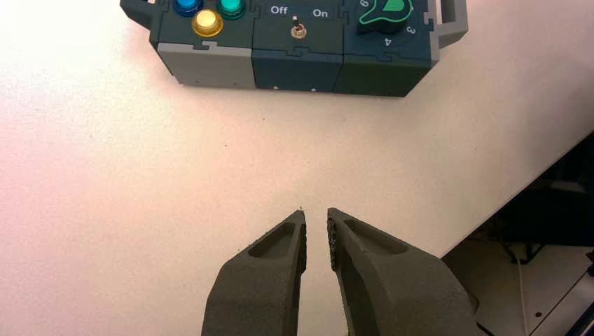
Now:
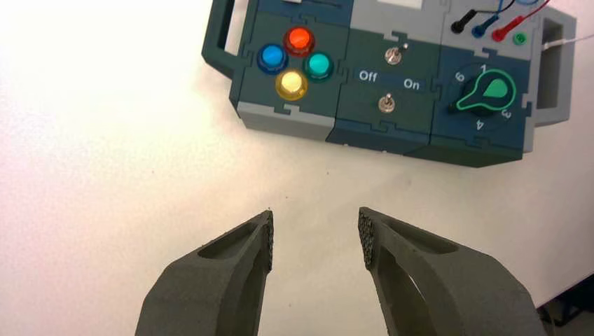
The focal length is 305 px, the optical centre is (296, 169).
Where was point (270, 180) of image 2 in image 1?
[208, 131]
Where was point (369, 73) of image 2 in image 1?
[280, 8]
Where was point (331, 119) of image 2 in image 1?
[248, 50]
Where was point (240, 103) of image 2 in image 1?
[160, 44]
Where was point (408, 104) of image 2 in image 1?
[319, 30]
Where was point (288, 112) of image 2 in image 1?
[207, 47]
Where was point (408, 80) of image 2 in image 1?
[317, 10]
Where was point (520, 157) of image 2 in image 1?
[430, 67]
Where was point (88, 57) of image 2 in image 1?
[19, 36]
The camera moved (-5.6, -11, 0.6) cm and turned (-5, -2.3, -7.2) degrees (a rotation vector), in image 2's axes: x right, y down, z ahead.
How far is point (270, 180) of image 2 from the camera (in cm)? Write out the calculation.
Match in image 1: (208, 131)
Lens distortion: small
Corrected for the turn = (208, 131) rotated by (5, 2.3, 7.2) degrees = (227, 94)
Disparity in y = 94 − 180 = -86 px
Pixels from centre = 94 − 169 = -75 px
Depth = (focal length × move down − pixels from centre × move ahead) ÷ disparity = (305 × (-11) − (-75) × 0.6) ÷ (-86) = (-3355 − (-45)) ÷ (-86) = -3310 ÷ (-86) = 38.5 cm
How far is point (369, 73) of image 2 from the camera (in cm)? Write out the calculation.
Match in image 1: (280, 8)
Lens distortion: small
Corrected for the turn = (280, 8) rotated by (5, 2.3, 7.2) degrees = (315, -28)
Disparity in y = -28 − 73 = -101 px
Pixels from centre = -28 − 169 = -197 px
Depth = (focal length × move down − pixels from centre × move ahead) ÷ disparity = (305 × (-11) − (-197) × 0.6) ÷ (-101) = (-3355 − (-118.2)) ÷ (-101) = -3236.8 ÷ (-101) = 32.0 cm
